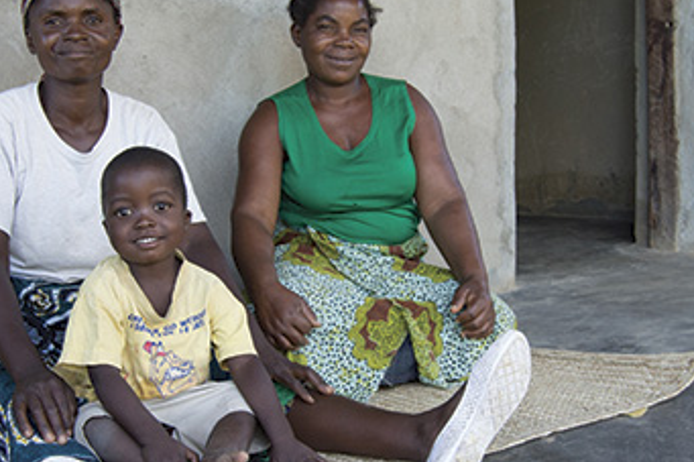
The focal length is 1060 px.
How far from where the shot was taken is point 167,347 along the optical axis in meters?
2.19

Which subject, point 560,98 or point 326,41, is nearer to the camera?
point 326,41

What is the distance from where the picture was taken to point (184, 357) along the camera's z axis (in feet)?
7.25

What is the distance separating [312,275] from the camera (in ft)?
9.05

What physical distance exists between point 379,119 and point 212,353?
919mm

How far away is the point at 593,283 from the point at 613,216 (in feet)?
7.74

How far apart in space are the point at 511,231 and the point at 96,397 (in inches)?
94.2

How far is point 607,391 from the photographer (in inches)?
112

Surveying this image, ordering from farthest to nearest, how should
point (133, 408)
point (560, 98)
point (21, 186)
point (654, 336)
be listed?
point (560, 98) > point (654, 336) > point (21, 186) > point (133, 408)

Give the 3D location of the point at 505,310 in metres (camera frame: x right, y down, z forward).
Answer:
(0.42, 0.21, 2.78)

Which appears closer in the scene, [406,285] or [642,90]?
[406,285]

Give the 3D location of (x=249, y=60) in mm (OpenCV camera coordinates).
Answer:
(-327, -571, 3538)

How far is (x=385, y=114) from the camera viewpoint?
296 cm

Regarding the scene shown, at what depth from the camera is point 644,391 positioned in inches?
111

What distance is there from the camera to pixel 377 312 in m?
2.69

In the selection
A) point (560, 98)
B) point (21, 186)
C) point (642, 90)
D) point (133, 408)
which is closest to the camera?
point (133, 408)

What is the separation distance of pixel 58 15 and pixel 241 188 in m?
0.69

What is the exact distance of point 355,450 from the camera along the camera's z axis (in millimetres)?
2339

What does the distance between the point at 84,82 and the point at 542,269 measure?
2798mm

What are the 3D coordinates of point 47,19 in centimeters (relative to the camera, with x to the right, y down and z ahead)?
(-69, -49, 245)

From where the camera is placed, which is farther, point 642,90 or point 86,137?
point 642,90

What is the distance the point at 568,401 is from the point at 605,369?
331 millimetres

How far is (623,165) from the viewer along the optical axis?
6581 millimetres
